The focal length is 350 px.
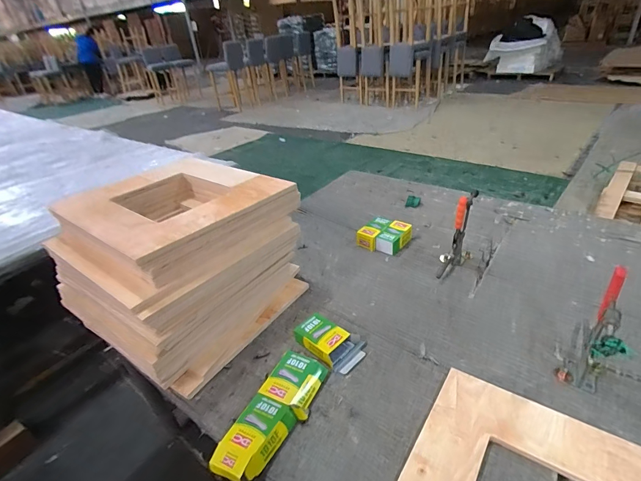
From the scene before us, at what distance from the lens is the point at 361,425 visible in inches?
25.25

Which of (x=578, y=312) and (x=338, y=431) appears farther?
(x=578, y=312)

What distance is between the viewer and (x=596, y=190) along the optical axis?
220.4 centimetres

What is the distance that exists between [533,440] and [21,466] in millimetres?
1544

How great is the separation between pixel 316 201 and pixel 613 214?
1.63 metres

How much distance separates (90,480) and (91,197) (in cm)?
92.7

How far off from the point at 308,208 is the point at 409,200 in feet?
1.30

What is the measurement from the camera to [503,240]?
1.08m

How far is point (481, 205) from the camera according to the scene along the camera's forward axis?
126.8cm

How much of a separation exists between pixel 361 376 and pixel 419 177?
2.34 meters

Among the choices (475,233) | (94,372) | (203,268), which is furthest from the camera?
(94,372)

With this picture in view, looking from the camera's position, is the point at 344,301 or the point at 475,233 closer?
the point at 344,301

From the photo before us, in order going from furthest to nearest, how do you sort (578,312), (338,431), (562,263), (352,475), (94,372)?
(94,372), (562,263), (578,312), (338,431), (352,475)

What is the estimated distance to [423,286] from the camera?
0.94 metres

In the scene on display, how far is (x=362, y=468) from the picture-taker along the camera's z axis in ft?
1.90

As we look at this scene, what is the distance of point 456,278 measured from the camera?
95.4 cm

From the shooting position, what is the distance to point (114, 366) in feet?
5.06

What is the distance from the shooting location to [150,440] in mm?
1211

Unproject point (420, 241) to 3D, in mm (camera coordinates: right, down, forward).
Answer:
(327, 2, 1141)

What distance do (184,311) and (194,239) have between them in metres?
0.14

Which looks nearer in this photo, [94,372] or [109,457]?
[109,457]

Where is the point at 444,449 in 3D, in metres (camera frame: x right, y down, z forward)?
(0.205, 0.344, 0.579)

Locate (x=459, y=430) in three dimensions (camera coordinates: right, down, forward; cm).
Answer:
(23.8, 32.6, 60.2)
